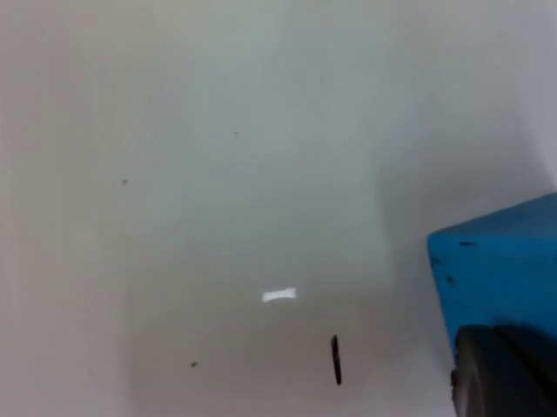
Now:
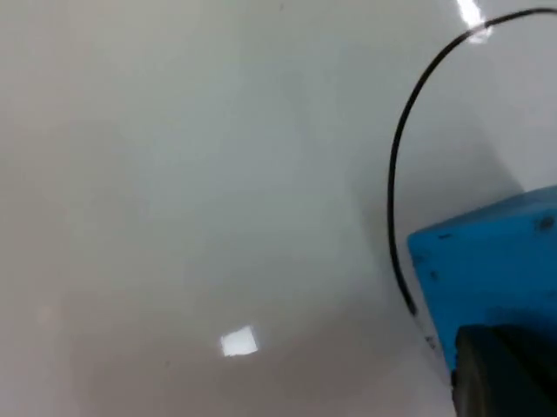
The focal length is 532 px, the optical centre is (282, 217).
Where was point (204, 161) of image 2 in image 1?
[528, 60]
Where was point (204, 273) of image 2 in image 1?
[515, 149]
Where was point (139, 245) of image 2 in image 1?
[476, 112]
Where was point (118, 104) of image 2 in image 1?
out of view
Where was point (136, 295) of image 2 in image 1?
[469, 150]
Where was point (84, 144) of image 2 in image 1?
[453, 22]
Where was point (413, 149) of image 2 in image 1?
out of view
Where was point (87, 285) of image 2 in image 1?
[440, 131]
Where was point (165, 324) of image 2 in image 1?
[484, 179]
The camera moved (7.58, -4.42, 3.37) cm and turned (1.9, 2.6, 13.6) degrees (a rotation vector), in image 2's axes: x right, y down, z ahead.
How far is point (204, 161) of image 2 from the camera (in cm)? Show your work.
Match in image 1: (528, 60)
Lens distortion: small
Corrected for the turn = (528, 60) rotated by (-1.9, -2.6, -13.6) degrees = (457, 33)
Shift in x = 457 - 204 = 253 px
Pixels from centre = 457 - 282 = 175 px
Depth = (focal length * move right - pixels from centre * move ahead) / shift = (532 * 7.58 - 175 * 3.37) / 253 = (4032.56 - 589.75) / 253 = 3442.81 / 253 = 13.6 cm
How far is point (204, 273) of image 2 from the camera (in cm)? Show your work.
Match in image 1: (515, 149)
Lens distortion: small
Corrected for the turn = (515, 149) rotated by (-1.9, -2.6, -13.6) degrees = (466, 119)
Shift in x = 466 - 204 = 262 px
Pixels from centre = 466 - 282 = 184 px
Depth = (focal length * move right - pixels from centre * move ahead) / shift = (532 * 7.58 - 184 * 3.37) / 262 = (4032.56 - 620.08) / 262 = 3412.48 / 262 = 13.0 cm
